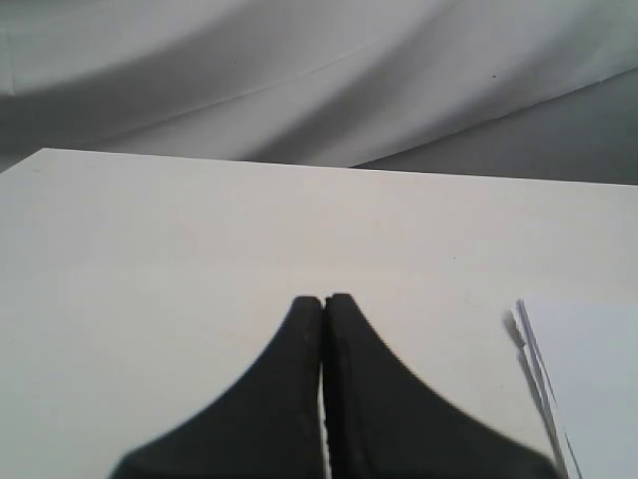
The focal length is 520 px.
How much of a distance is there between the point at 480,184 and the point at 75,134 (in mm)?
628

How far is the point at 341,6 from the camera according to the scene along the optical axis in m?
0.717

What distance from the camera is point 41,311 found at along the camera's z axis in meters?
0.389

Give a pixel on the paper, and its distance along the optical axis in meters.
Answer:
[607, 387], 0.344 meters

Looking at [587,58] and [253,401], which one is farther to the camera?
[587,58]

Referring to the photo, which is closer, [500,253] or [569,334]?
[569,334]

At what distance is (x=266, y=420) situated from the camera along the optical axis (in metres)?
0.068

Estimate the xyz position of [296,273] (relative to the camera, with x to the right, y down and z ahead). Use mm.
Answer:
(-19, 28, 439)

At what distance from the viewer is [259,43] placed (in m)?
0.749

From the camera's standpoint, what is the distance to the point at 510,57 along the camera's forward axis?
0.740 meters

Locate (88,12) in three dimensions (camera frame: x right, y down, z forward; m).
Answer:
(-0.339, -0.335, 0.761)

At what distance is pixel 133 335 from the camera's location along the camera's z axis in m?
0.372

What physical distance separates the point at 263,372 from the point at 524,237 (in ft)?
1.542

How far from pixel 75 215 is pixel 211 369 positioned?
0.257 m

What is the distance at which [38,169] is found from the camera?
23.44 inches

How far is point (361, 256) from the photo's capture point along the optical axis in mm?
465

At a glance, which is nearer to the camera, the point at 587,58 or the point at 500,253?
the point at 500,253

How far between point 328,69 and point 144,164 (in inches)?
12.01
